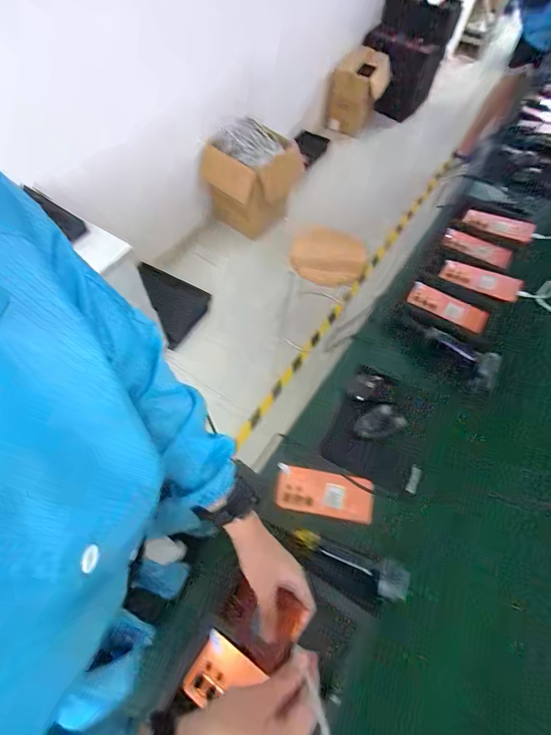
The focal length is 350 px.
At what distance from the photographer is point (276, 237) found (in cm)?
175.6

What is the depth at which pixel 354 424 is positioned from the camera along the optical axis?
0.699 m

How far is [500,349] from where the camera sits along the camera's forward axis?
706mm

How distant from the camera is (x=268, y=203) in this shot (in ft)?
5.175

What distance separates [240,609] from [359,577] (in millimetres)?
186

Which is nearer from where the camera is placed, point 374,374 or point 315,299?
point 374,374

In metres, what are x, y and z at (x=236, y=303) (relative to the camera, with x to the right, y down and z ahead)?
(-0.209, -0.342, 1.857)

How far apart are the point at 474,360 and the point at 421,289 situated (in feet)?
0.652

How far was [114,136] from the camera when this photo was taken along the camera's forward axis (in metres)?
1.847

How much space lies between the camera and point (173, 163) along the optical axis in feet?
5.906

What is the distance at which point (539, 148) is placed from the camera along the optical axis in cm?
121.8

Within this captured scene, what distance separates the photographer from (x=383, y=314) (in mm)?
819

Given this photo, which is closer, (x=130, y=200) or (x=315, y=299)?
(x=315, y=299)

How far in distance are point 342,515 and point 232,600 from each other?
225mm

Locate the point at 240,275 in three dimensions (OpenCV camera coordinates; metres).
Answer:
(-0.183, -0.480, 1.841)

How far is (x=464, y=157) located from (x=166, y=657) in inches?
104.27

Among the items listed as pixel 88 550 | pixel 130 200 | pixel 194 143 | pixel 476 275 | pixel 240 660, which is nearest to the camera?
pixel 88 550

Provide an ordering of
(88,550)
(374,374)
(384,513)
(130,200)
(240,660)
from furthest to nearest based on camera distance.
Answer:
(130,200)
(374,374)
(384,513)
(240,660)
(88,550)

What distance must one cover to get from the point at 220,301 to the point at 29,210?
166.3cm

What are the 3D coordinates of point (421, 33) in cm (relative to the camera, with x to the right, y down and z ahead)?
(84.7, -194.0, 208.0)

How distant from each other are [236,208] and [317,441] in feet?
4.673

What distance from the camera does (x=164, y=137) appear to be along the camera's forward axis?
174.1cm

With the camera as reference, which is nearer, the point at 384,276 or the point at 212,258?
the point at 212,258
